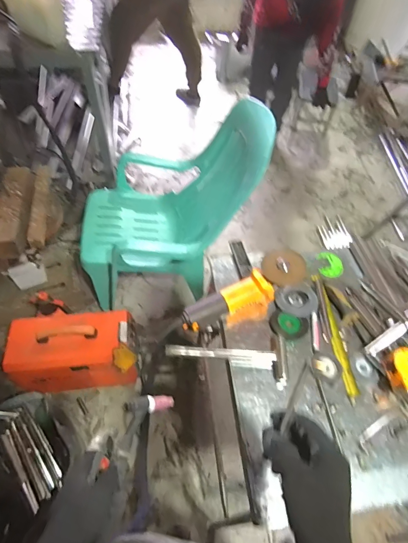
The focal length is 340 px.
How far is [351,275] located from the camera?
0.851 m

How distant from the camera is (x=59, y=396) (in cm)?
155.8

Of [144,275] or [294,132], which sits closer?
[144,275]

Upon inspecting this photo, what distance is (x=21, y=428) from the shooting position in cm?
125.0

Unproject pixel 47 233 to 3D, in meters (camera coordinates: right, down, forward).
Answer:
(-0.637, -0.155, 1.362)

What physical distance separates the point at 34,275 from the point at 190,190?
35.13 inches

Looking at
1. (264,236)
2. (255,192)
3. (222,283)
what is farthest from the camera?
(255,192)

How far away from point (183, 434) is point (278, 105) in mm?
2354

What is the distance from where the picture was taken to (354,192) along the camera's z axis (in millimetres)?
2518

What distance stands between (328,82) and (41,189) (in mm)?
1985

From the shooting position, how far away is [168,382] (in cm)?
150.1

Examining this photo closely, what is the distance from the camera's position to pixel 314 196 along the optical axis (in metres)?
2.486

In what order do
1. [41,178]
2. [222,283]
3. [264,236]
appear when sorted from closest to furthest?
[222,283]
[41,178]
[264,236]

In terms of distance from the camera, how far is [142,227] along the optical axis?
66.94 inches

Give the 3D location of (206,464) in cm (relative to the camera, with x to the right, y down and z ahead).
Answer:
(1.0, 78.7, 136.4)

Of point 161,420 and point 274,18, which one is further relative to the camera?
point 274,18

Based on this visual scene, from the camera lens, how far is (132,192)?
179.5 cm

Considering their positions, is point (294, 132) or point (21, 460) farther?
point (294, 132)

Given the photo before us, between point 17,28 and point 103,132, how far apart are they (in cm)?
60.4

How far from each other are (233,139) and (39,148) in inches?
68.36

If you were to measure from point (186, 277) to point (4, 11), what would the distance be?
58.10 inches

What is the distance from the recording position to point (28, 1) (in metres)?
1.477

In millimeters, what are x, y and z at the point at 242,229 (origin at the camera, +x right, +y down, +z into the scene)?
(251, -277, 2184)
